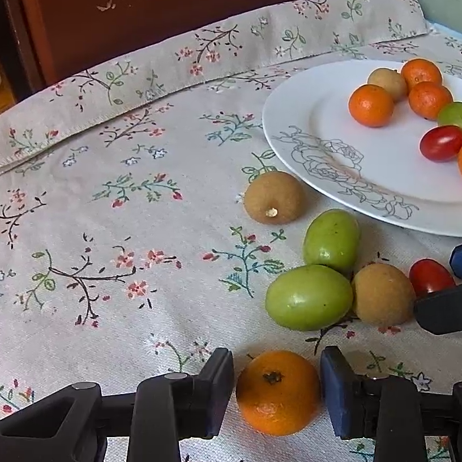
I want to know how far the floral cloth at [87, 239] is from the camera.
21.5 centimeters.
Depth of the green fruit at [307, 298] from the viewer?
17.1 centimeters.
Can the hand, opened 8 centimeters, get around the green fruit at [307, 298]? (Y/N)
Y.
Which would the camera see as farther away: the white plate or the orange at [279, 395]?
The white plate.
